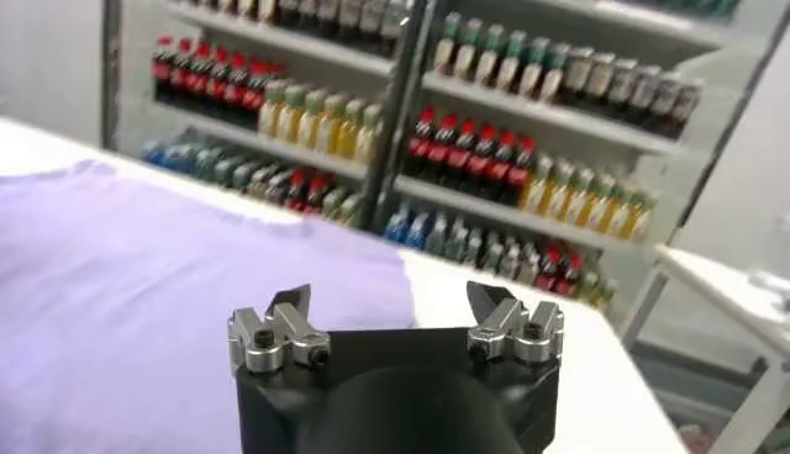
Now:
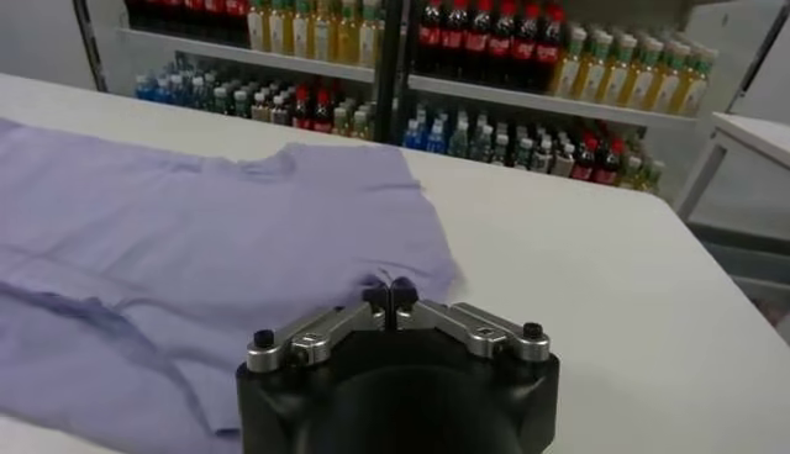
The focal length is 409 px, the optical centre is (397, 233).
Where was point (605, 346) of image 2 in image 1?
hidden
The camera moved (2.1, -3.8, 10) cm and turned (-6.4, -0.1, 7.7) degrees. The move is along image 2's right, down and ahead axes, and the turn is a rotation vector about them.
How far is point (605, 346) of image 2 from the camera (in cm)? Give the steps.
In image 1: hidden, so can't triangulate
Estimated depth ≈ 30.5 cm
